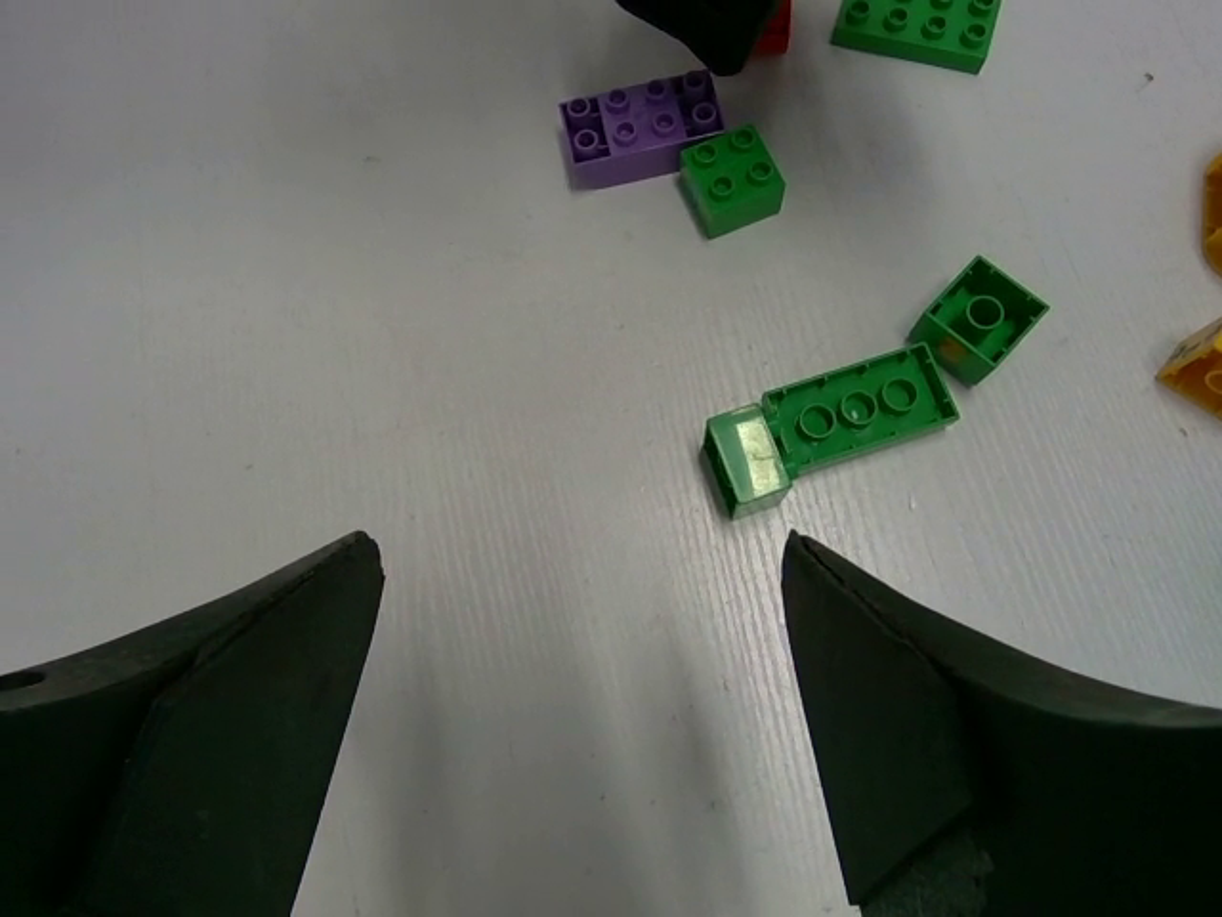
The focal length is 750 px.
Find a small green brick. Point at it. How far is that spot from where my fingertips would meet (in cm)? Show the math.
Where the fingertips would meet: pixel (579, 553), depth ~ 14.9 cm
Small green brick: pixel (732, 180), depth ~ 28.7 cm
Forward = object depth - fingertip depth = 28.7 - 14.9 = 13.8 cm
Right of the fingertips ~ 5.3 cm
Down from the fingertips ~ -12.8 cm
Straight-line distance = sqrt(forward**2 + right**2 + down**2) = sqrt(13.8**2 + 5.3**2 + (-12.8)**2) = 19.6 cm
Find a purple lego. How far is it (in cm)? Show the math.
Pixel: (631, 132)
Edge pixels: (568, 147), (720, 113)
Apparent size = sqrt((720 - 568)**2 + (147 - 113)**2) = 156 px
Real size ~ 6.2 cm
Depth = focal length * real size / apparent size = 750 * 6.2 / 156 = 29.8 cm
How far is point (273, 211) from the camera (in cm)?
32.8
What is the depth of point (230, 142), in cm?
33.8
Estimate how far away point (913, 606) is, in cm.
10.6
